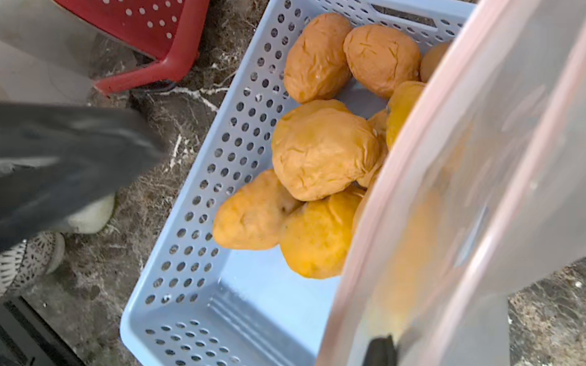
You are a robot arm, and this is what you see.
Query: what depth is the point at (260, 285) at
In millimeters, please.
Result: Roughly 443 mm from the viewpoint.
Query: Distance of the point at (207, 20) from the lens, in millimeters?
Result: I'd estimate 574 mm.
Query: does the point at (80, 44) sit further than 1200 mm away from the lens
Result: no
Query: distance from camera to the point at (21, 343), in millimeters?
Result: It's 645 mm away.
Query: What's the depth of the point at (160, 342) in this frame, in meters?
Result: The point at (160, 342) sits about 0.41 m away.
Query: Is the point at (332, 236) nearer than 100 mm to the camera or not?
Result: no
